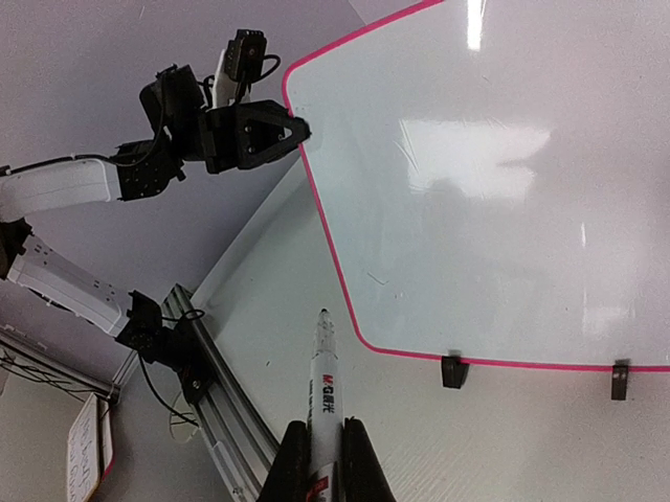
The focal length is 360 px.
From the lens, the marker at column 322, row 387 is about 9.9 cm away.
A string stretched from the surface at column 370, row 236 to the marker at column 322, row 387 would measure 22.2 cm.
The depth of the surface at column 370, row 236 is 31.2 cm.
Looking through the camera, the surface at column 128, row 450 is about 57.1 cm away.
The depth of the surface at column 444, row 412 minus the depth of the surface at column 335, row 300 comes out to -16.8 cm.
